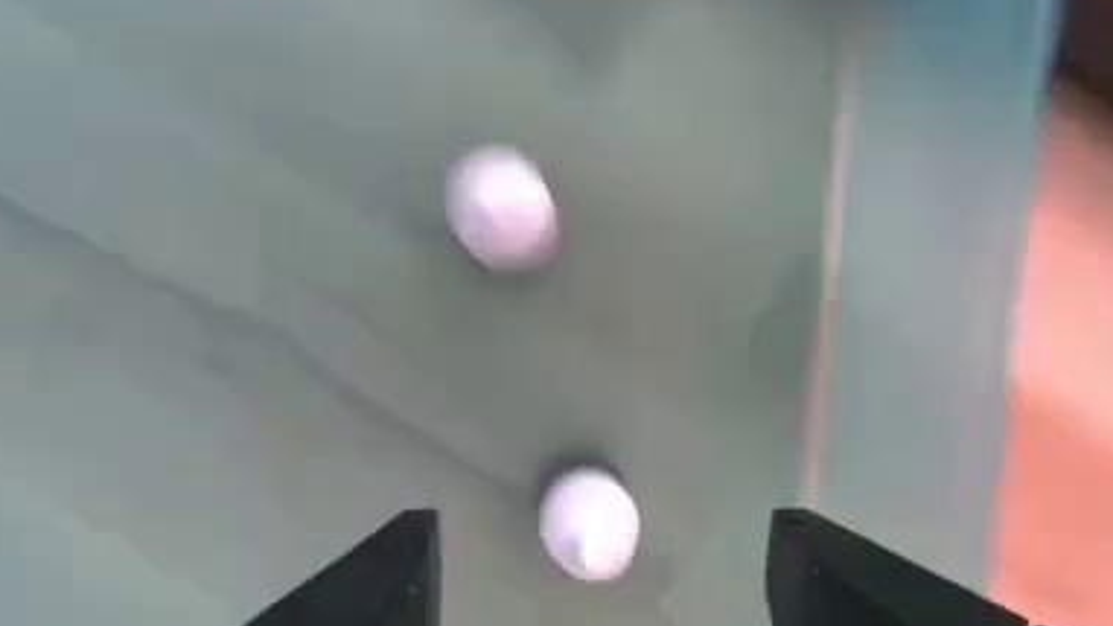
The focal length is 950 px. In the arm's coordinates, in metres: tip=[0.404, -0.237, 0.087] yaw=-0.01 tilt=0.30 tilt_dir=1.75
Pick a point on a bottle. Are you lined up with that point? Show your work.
Bottle: pixel (584, 522)
Where the gripper would land: (612, 473)
Offset right in the image ≈ -0.006 m
Offset up in the image ≈ -0.008 m
Image right, in the arm's axes = (cos(yaw), sin(yaw)) = (cos(-0.01), sin(-0.01)) = (1.000, -0.010)
Image up, in the arm's axes = (-sin(yaw), cos(yaw)) = (0.010, 1.000)
Move = offset right × image right + offset up × image up = -0.006 × (1.000, -0.010) + (-0.008) × (0.010, 1.000) = (-0.006, -0.008) m
Target = tip + move = (0.404, -0.237) + (-0.006, -0.008) = (0.398, -0.245) m
Distance to move = √((-0.006)² + (-0.008)²) = 0.010 m
Lined up (within 0.02 m)? 0.010 < 0.02, so yes
